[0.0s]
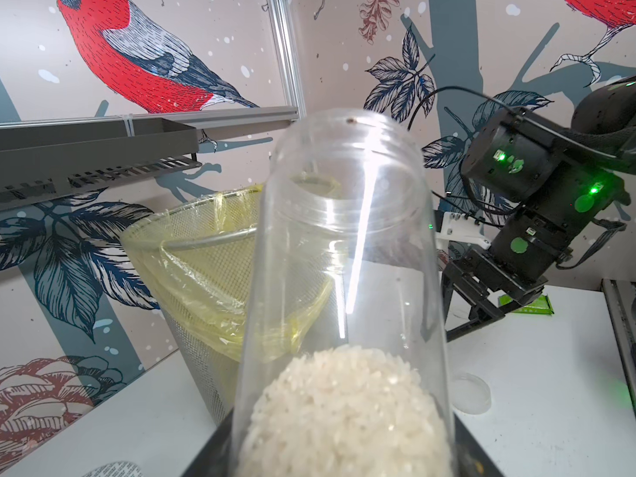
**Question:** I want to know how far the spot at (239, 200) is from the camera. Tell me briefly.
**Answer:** Around 0.506m.

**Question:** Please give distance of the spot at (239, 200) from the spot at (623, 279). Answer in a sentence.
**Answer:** My estimate is 0.745m.

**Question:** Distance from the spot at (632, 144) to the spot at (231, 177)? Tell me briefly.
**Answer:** Straight line: 0.723m.

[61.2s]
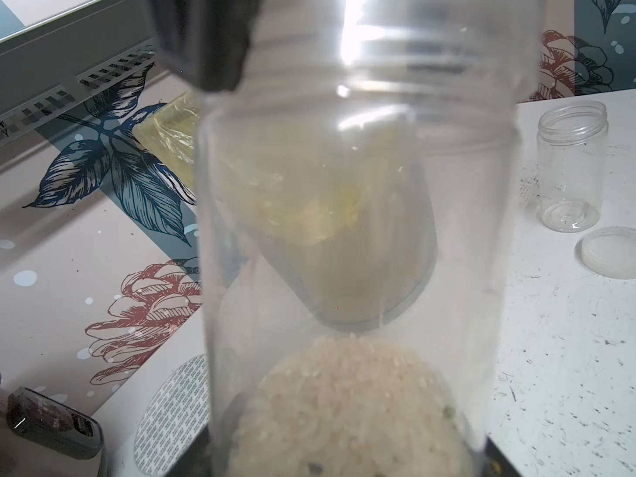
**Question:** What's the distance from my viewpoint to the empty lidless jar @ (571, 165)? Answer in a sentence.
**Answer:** It's roughly 0.270m from the lens.

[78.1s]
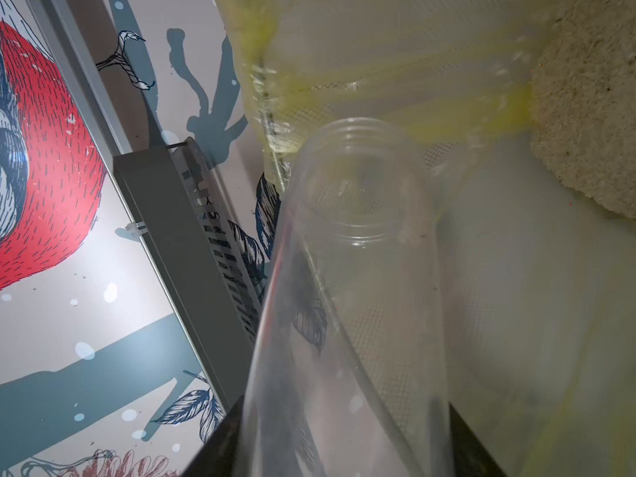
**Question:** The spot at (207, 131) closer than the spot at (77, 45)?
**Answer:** No.

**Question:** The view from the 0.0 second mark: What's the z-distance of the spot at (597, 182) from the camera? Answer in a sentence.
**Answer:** Its depth is about 0.230m.

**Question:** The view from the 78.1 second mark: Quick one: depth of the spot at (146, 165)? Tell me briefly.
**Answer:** 0.236m or so.

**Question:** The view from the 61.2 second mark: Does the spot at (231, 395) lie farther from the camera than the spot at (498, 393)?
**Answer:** No.

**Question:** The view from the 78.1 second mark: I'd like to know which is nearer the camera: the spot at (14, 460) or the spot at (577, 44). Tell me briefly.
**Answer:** Going with the spot at (577, 44).

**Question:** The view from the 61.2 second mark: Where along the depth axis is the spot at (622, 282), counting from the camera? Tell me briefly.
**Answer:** 0.251m or so.

